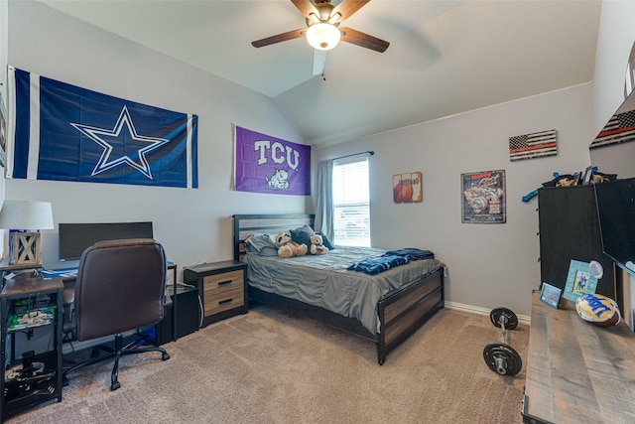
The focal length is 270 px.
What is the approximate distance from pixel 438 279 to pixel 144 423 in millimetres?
3038

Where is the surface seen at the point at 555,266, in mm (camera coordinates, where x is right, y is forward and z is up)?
(1899, 2123, -436)

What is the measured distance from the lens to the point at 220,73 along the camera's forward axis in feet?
11.3

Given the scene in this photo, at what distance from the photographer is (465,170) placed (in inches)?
129

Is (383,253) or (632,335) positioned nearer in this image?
(632,335)

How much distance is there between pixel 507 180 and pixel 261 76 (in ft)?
10.7

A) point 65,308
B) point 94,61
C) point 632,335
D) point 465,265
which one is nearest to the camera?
point 632,335

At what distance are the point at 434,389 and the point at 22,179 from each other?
3608mm

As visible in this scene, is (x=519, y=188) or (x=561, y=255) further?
(x=519, y=188)

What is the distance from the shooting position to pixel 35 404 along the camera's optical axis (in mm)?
1678

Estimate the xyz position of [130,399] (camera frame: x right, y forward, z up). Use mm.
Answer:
(-1240, 1762, -1243)

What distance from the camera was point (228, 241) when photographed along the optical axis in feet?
11.9

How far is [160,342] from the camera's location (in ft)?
8.22

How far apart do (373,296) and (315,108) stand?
2.98 meters

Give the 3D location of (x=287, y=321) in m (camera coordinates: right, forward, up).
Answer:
(-0.35, 3.03, -1.25)

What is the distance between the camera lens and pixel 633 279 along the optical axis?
1.34 metres

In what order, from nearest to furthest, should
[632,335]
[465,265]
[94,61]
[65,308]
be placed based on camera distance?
[632,335], [65,308], [94,61], [465,265]

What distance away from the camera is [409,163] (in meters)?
3.74

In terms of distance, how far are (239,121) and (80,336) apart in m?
2.93

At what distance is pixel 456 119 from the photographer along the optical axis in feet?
11.0

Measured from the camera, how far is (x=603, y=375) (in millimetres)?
975

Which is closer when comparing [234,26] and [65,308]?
[65,308]

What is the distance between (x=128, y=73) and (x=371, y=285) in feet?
10.6
